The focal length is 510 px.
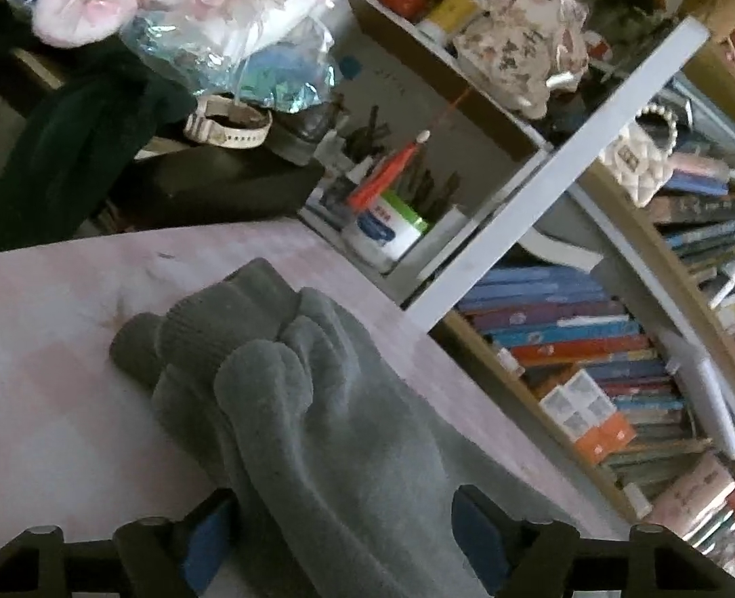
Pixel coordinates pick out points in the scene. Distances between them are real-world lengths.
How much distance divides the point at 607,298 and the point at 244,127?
55.4 centimetres

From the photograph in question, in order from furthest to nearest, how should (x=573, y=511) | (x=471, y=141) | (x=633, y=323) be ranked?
(x=471, y=141)
(x=633, y=323)
(x=573, y=511)

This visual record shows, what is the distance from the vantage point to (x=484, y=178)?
86.8 cm

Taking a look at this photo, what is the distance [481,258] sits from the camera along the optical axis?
62.6 cm

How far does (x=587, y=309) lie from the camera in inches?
27.74

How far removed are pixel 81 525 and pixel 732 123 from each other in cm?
82.2

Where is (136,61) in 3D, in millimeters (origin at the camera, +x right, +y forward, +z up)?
(-175, 337, 193)

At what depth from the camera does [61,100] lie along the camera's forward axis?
317 mm

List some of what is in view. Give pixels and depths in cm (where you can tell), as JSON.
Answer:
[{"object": "grey knitted garment", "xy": [322, 422]}, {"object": "white post", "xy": [545, 178], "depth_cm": 59.7}]

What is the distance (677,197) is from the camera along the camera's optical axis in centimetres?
65.0

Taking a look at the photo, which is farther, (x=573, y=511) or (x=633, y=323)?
(x=633, y=323)

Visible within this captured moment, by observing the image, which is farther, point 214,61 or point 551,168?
point 551,168

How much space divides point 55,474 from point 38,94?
38.5 centimetres

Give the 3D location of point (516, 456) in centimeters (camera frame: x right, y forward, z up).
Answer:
(16.5, 52.0, -16.8)

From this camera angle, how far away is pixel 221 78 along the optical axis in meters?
0.38

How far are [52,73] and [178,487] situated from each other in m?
0.39

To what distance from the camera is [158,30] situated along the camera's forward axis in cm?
34.7

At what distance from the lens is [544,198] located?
60.2cm
